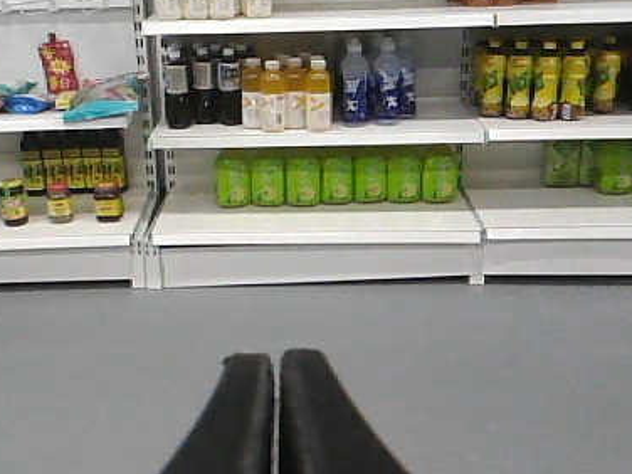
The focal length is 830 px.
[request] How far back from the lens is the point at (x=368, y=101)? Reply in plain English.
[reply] Its depth is about 7.4 ft.
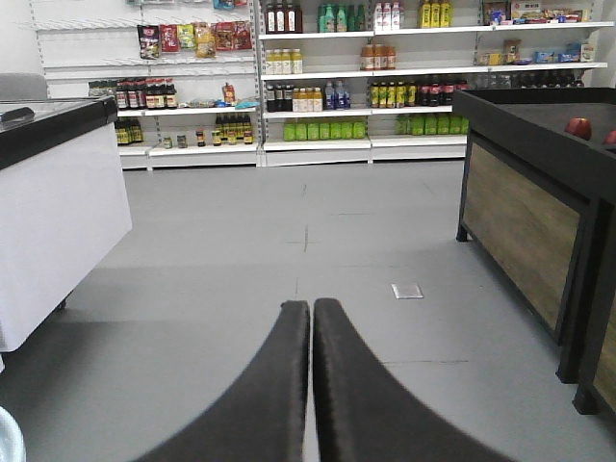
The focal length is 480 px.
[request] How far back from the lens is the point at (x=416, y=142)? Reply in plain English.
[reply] Its depth is about 12.9 ft.
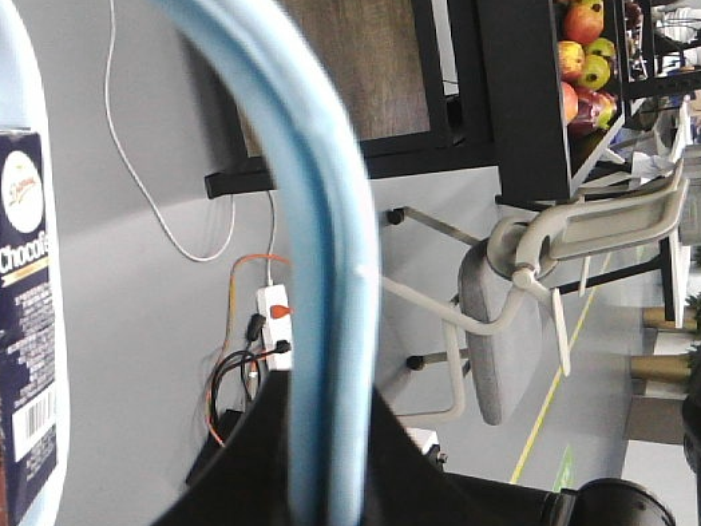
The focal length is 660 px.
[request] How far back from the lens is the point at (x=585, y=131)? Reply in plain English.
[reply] Its depth is about 4.0 ft.
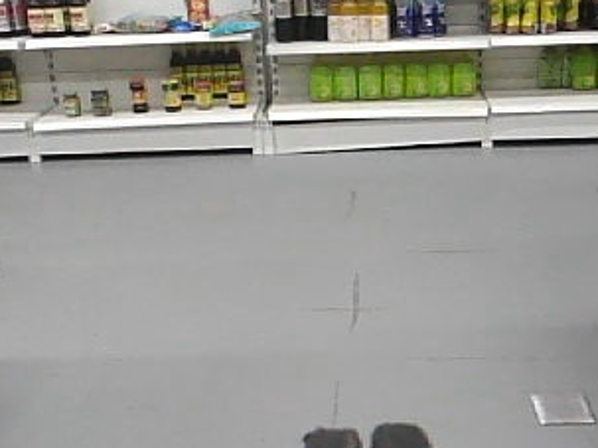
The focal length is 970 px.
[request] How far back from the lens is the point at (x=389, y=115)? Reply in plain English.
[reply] Its depth is about 13.0 ft.
